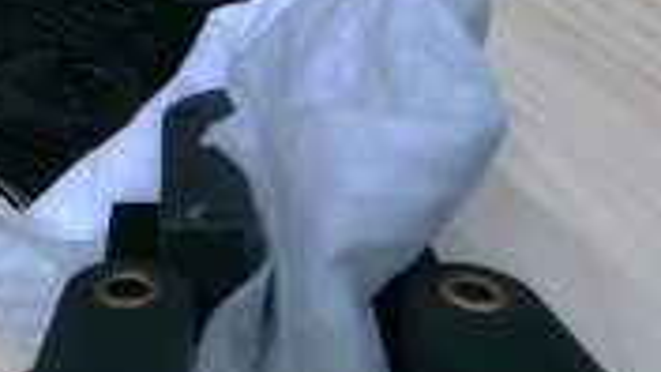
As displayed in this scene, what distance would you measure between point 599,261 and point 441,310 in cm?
8.0

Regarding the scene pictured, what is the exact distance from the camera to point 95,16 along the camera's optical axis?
0.354 feet

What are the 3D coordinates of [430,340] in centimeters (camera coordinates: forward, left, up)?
(7.0, -0.7, -1.2)

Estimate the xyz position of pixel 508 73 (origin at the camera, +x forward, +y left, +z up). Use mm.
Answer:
(163, -33, 22)

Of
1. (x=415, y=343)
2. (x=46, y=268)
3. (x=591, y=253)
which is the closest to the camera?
(x=415, y=343)

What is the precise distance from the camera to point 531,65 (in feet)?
0.540

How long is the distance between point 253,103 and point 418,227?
0.023m

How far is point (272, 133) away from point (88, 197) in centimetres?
2.4

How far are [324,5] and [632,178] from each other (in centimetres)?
8.5

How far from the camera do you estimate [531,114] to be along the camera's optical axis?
0.520 ft

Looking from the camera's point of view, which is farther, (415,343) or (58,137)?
(58,137)

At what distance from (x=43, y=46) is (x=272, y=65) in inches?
1.46

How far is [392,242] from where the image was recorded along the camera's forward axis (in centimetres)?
7.8

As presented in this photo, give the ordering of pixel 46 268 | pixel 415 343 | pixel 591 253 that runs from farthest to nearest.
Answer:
pixel 591 253 → pixel 46 268 → pixel 415 343

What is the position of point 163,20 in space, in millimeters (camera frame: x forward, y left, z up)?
(107, 23, 22)

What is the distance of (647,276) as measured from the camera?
5.72 inches

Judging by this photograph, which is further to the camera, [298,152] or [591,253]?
[591,253]

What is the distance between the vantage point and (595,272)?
14.5 centimetres

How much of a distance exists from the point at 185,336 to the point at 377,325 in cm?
2.0

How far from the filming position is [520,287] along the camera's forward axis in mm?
78

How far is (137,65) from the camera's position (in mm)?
104

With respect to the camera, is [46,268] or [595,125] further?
[595,125]

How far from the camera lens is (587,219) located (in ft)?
0.490
